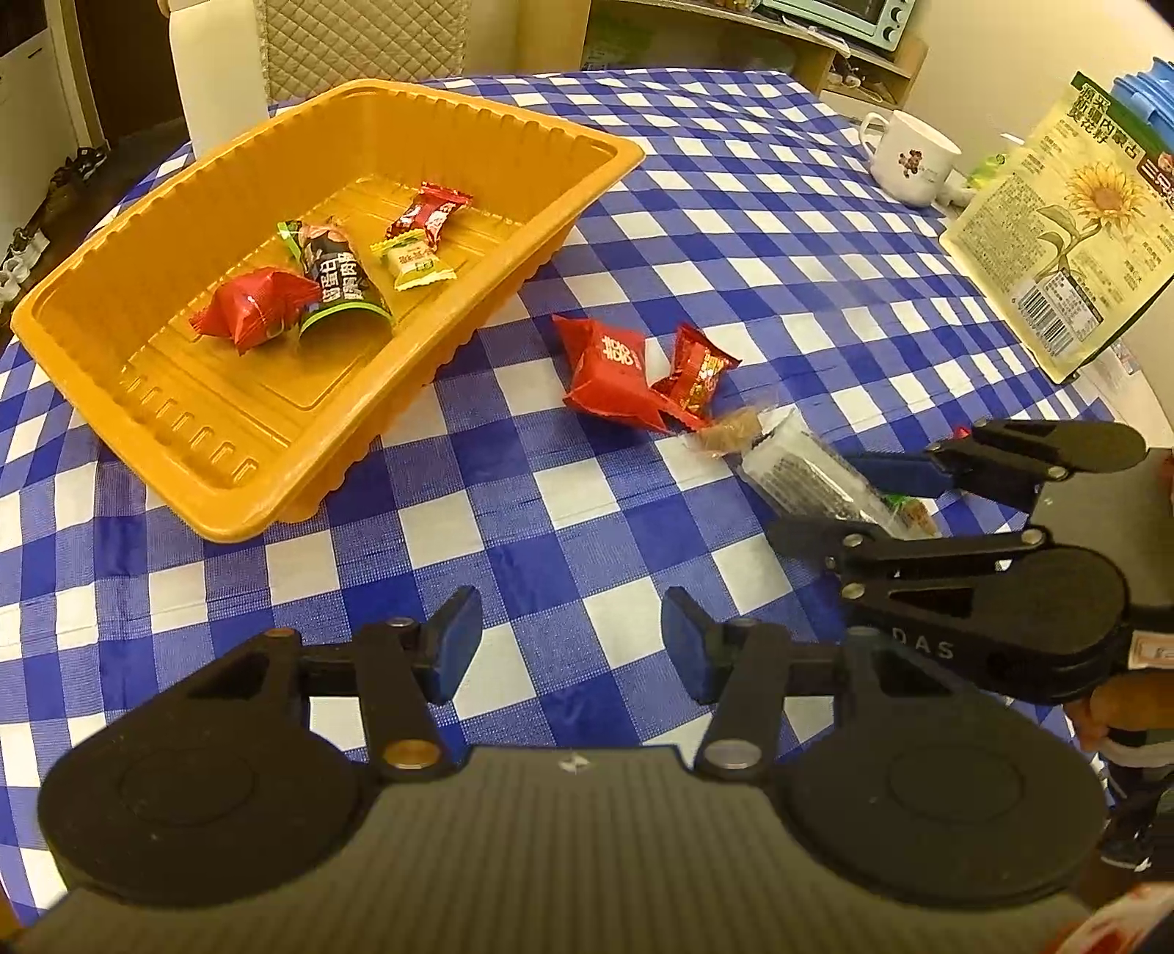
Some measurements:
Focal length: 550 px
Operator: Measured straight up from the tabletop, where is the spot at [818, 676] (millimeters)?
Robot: Roughly 102 millimetres
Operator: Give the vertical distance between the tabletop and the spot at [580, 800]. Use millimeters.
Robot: Roughly 122 millimetres
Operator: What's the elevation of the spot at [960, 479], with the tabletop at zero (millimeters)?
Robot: Roughly 54 millimetres
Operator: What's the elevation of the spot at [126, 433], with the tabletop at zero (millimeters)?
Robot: Roughly 67 millimetres
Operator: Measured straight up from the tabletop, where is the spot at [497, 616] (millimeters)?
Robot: Roughly 0 millimetres
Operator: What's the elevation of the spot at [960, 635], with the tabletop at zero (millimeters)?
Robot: Roughly 87 millimetres
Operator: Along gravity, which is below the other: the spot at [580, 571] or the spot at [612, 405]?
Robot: The spot at [580, 571]
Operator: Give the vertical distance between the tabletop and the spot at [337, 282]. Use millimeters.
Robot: Roughly 20 millimetres
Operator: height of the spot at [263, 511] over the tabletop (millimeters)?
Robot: Roughly 69 millimetres
